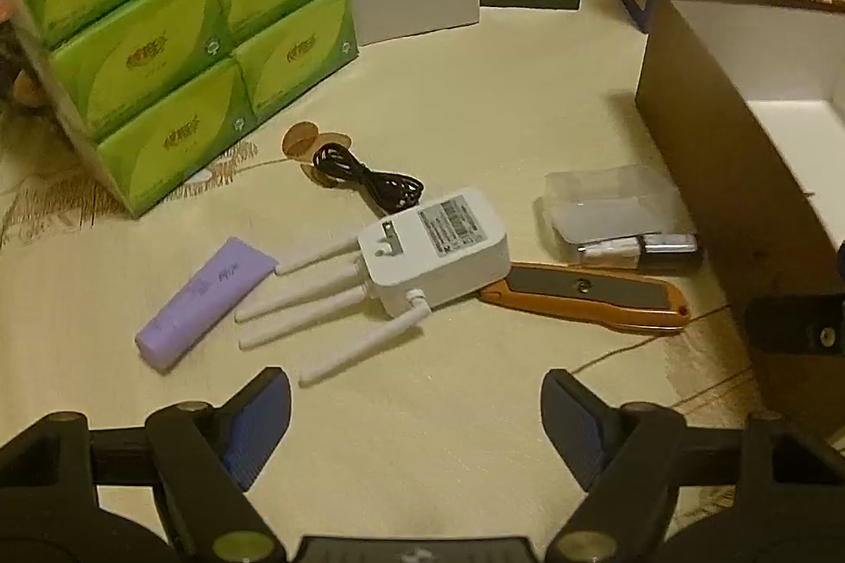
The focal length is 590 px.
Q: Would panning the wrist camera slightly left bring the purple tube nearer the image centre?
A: yes
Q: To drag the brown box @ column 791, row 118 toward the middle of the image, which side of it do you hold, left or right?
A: left
